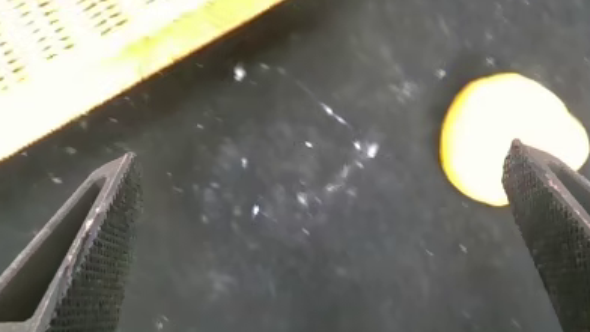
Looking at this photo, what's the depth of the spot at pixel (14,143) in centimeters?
Roughly 24.3 centimetres.

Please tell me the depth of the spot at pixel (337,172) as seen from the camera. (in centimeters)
Roughly 29.0 centimetres.

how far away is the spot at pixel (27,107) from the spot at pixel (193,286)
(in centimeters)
Roughly 12.4 centimetres.

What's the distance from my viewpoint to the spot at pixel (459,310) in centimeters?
Roughly 29.7 centimetres.

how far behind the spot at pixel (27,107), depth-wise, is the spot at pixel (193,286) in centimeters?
Roughly 5.7 centimetres.

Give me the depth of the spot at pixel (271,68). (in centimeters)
Roughly 28.8 centimetres.

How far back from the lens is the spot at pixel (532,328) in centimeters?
Roughly 30.5 centimetres.

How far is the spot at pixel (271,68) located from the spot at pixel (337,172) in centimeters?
Roughly 7.3 centimetres.

